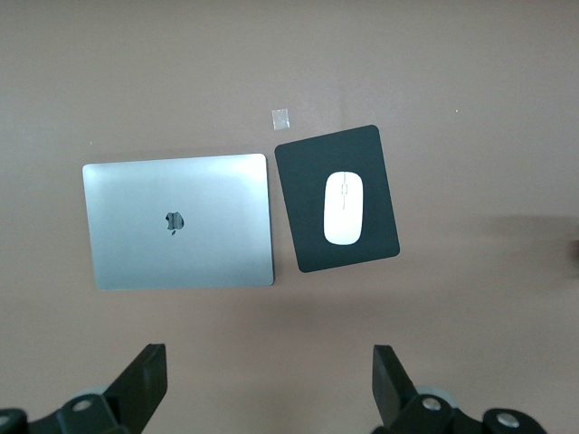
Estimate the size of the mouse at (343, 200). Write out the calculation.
Physical span ≈ 11.3 cm
Endpoints: (343, 172), (343, 244)
Span in pixels = 244 - 172 = 72 px
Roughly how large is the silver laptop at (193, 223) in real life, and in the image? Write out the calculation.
Physical span ≈ 30.0 cm
Endpoints: (90, 230), (269, 219)
Span in pixels = √((269 - 90)² + (230 - 219)²) = 179 px
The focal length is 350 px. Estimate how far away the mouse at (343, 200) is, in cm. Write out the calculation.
Distance = focal length · physical span / span in pixels = 350 · 11.3 / 72 = 54.9 cm
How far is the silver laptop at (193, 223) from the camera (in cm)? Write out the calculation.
Distance = focal length · physical span / span in pixels = 350 · 30.0 / 179 = 58.7 cm
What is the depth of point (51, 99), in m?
0.567
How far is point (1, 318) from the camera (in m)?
0.624
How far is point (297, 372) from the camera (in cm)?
59.3
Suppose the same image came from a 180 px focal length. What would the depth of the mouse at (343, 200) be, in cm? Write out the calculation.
Distance = focal length · physical span / span in pixels = 180 · 11.3 / 72 = 28.3 cm
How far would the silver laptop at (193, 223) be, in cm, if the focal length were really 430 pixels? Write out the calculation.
Distance = focal length · physical span / span in pixels = 430 · 30.0 / 179 = 72.1 cm
